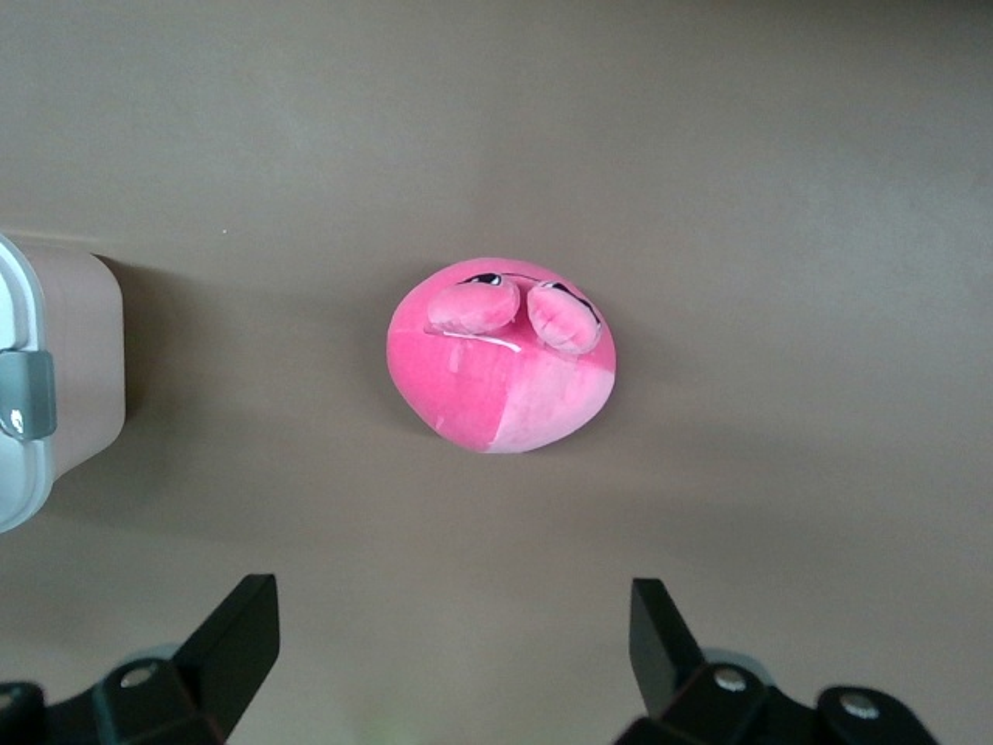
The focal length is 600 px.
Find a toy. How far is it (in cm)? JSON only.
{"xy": [501, 356], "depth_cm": 42.9}
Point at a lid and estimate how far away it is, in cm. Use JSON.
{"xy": [25, 363], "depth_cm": 40.3}
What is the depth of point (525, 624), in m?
0.62
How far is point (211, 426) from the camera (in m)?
0.58
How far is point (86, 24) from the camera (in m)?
0.52
